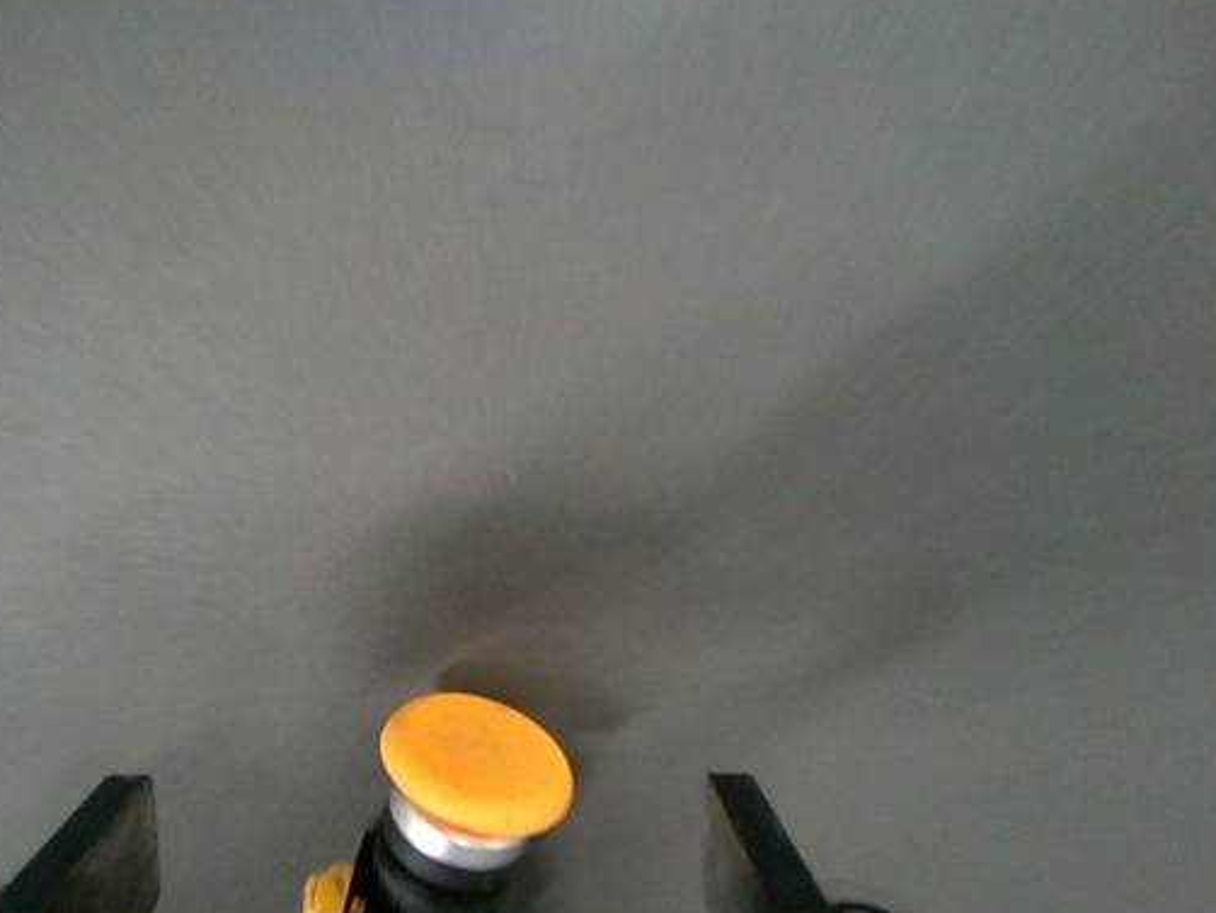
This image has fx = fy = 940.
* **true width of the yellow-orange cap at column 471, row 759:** 4 cm
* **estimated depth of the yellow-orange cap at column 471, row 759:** 18 cm
